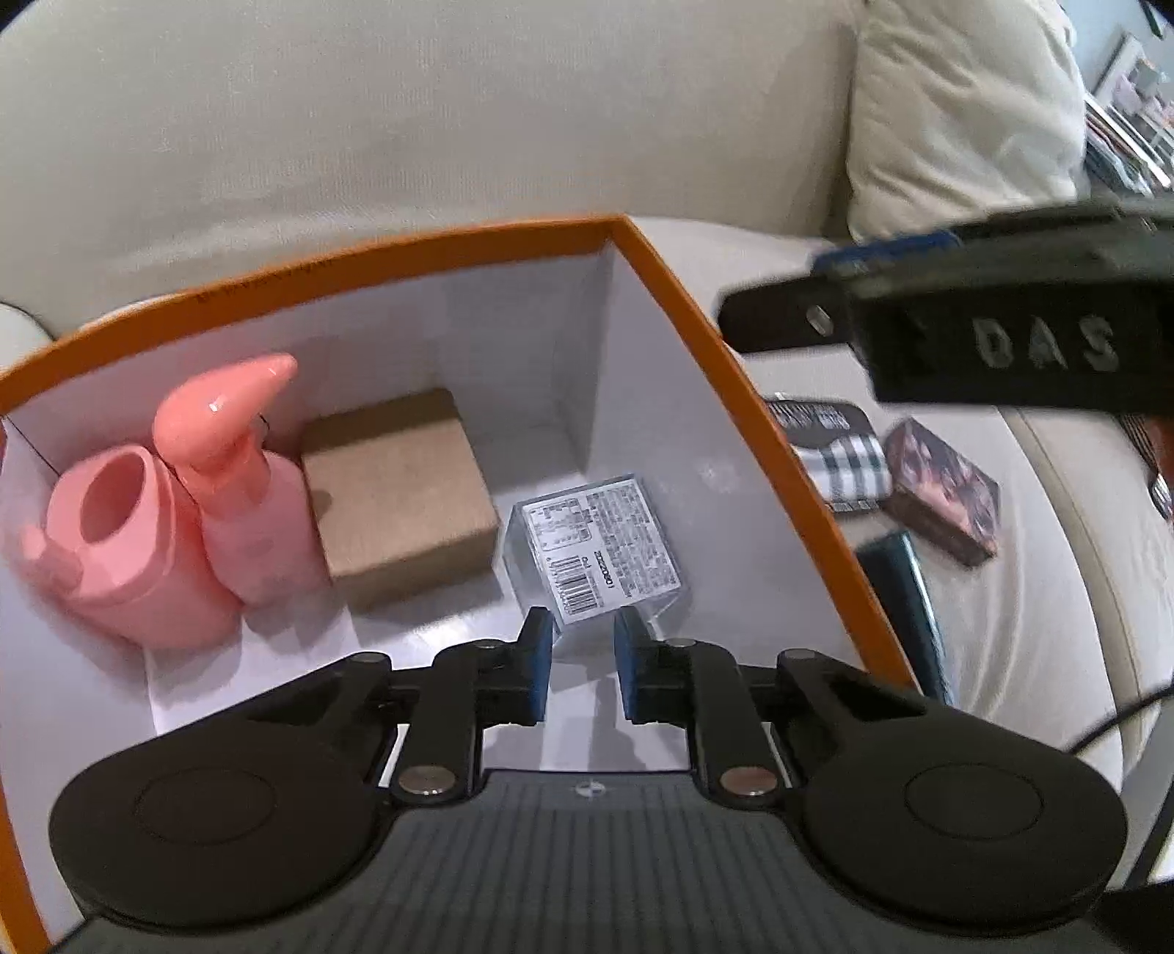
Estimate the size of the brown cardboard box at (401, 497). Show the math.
True size ≈ 6.0 cm
Edge pixels: (378, 405), (424, 589)
Size in pixels = √((424 − 378)² + (589 − 405)²) = 190 px
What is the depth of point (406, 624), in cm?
16.8
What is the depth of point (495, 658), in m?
0.097
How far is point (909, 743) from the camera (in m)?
0.061
